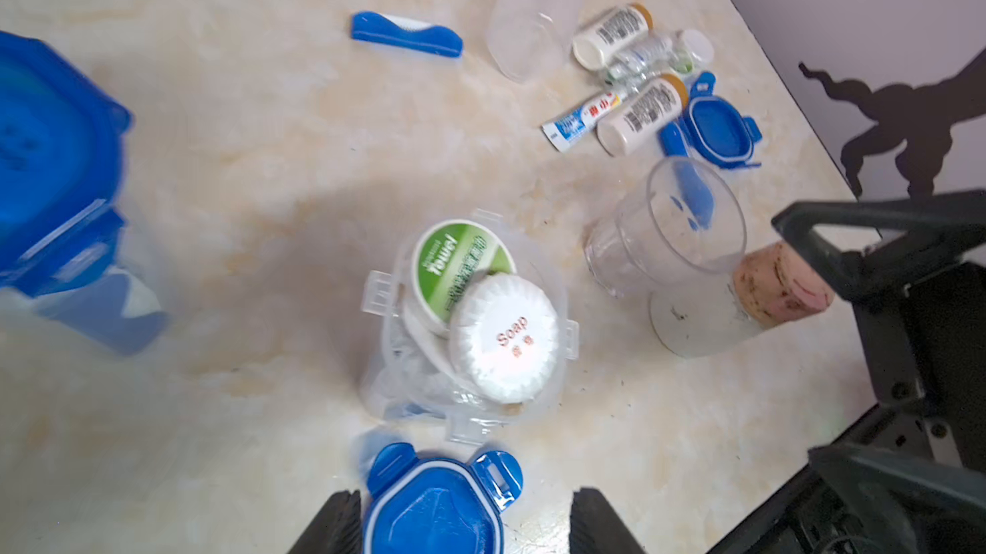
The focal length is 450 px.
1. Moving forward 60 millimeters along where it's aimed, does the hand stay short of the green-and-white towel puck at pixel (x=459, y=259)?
yes
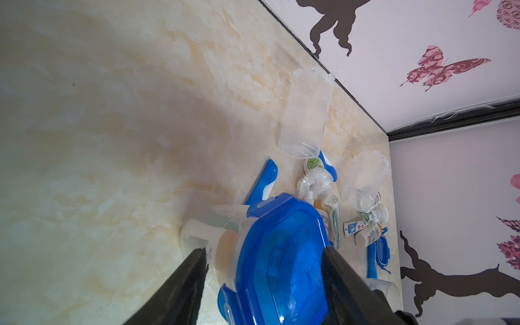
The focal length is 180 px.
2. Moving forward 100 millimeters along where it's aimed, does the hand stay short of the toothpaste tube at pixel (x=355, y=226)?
yes
